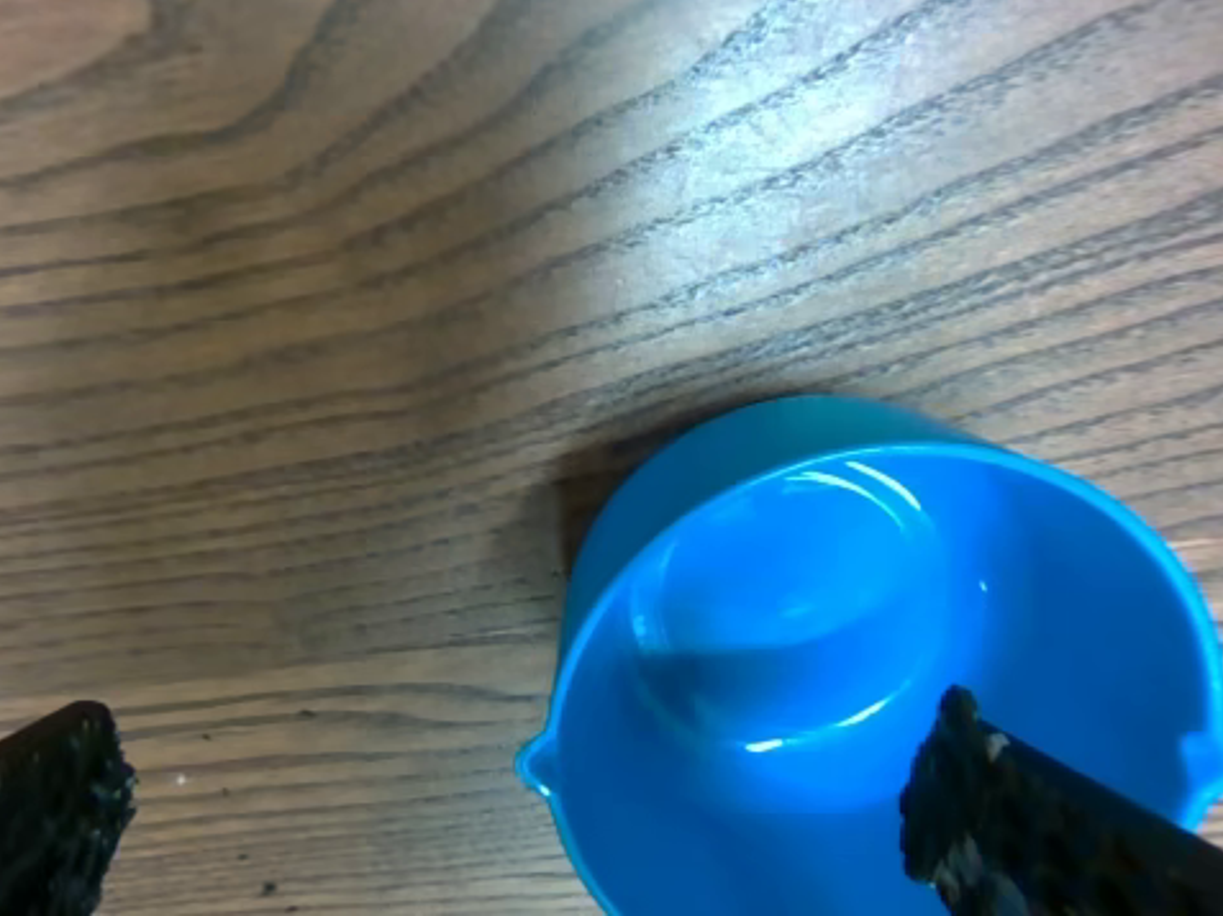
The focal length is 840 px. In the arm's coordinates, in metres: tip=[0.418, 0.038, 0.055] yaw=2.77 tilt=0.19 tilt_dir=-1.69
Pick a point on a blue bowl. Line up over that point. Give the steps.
Blue bowl: at (842, 560)
Where the gripper would land: (533, 658)
Offset right in the image ≈ 0.053 m
Offset up in the image ≈ 0.000 m
Image right, in the arm's axes = (cos(yaw), sin(yaw)) = (cos(2.77), sin(2.77)) = (-0.932, 0.363)
Image up, in the arm's axes = (-sin(yaw), cos(yaw)) = (-0.363, -0.932)
Move = offset right · image right + offset up · image up = 0.053 · (-0.932, 0.363) + 0.000 · (-0.363, -0.932) = (-0.049, 0.019) m
New position = tip + move = (0.418, 0.038) + (-0.049, 0.019) = (0.369, 0.057) m
Distance to move = √((-0.049)² + 0.019²) = 0.053 m
Lined up to begin with (within 0.02 m)? 0.053 ≥ 0.02, so no
